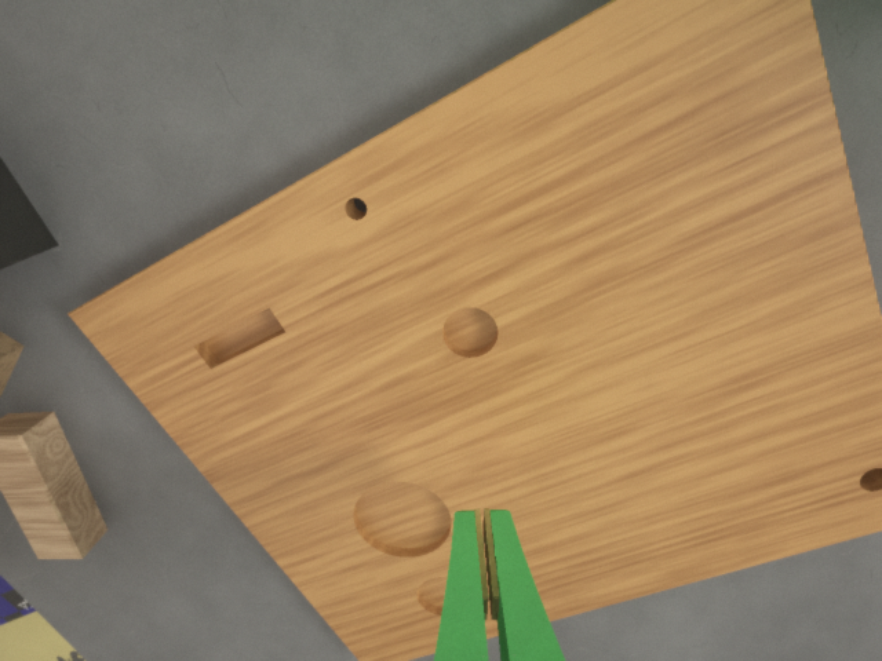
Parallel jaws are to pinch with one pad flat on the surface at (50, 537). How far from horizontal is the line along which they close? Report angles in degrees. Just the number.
90
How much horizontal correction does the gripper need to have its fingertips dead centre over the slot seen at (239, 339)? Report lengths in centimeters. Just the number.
8.1
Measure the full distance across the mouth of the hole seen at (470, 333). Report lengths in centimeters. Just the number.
1.5
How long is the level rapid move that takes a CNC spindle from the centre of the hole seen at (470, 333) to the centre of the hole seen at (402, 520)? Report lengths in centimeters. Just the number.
7.4
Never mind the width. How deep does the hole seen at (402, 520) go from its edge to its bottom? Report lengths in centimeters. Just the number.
0.4
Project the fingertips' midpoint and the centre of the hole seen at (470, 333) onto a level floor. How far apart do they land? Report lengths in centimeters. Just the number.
4.1
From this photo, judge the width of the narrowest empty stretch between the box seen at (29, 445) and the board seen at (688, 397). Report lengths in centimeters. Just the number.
4.1
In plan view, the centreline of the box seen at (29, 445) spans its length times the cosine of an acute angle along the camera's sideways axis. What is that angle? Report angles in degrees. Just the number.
85
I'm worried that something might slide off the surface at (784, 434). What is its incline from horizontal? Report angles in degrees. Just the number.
0
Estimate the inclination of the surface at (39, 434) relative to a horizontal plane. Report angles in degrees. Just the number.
90
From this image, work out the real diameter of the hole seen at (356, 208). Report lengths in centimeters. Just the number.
0.6
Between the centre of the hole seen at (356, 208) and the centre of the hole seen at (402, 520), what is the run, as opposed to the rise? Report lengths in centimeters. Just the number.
10.5
